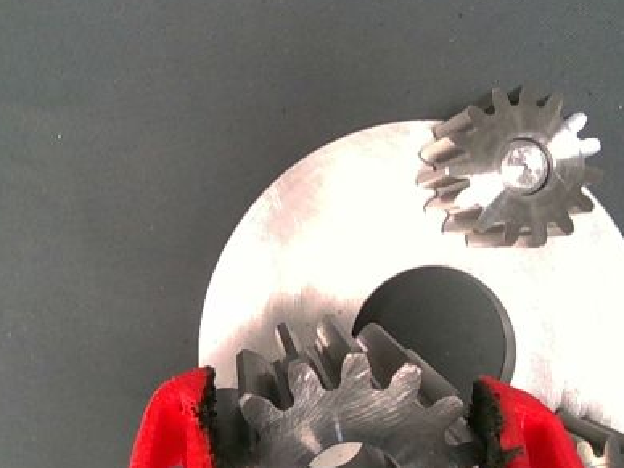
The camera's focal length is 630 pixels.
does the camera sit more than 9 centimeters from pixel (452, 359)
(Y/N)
Y

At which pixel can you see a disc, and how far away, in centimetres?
(285, 235), 17.7 centimeters

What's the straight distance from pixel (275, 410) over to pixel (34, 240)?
11.5 centimeters

